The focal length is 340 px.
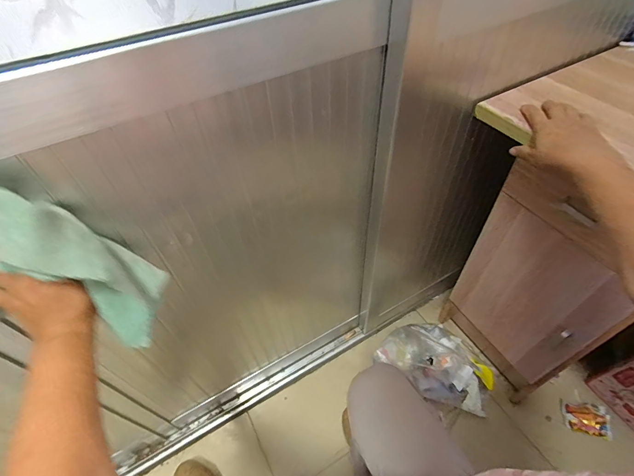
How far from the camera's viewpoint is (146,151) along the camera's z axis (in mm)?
380

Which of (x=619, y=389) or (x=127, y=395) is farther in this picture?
(x=619, y=389)

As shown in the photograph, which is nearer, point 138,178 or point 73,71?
point 138,178

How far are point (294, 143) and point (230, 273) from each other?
0.248 m

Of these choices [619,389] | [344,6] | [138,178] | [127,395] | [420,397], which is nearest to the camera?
[138,178]

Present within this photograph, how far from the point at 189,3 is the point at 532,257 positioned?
68.8 cm

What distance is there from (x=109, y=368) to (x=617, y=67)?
41.25 inches

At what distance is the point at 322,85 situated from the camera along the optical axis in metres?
0.440

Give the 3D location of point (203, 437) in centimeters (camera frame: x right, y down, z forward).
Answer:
(-30.5, 53.4, 90.8)

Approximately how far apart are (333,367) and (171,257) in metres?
0.652

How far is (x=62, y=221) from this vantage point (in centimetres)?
35.1

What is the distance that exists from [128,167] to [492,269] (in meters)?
0.738

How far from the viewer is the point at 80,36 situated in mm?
294

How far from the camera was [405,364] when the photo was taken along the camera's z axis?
2.866ft

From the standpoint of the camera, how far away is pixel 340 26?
480mm

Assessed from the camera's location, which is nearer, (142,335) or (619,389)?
(142,335)

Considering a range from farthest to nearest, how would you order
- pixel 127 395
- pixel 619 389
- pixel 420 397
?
pixel 619 389 > pixel 127 395 > pixel 420 397

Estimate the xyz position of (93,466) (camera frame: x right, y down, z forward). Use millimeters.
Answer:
(-183, 187, 278)

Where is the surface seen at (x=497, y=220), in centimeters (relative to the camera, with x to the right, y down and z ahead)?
(37.2, -3.6, 70.0)

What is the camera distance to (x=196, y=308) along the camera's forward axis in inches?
23.95

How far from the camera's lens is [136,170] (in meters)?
0.389

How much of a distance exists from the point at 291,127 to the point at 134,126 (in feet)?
0.633

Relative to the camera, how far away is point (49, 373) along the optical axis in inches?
13.12
